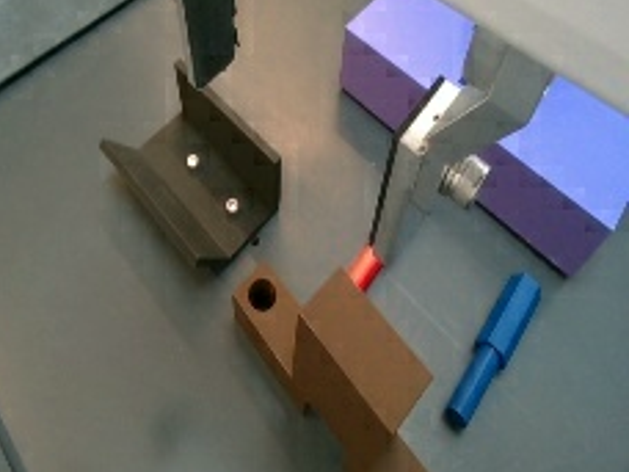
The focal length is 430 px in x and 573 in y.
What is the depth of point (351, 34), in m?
0.37
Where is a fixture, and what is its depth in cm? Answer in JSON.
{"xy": [194, 178], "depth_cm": 36.6}
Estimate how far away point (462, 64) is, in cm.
35.6
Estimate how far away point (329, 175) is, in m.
0.37
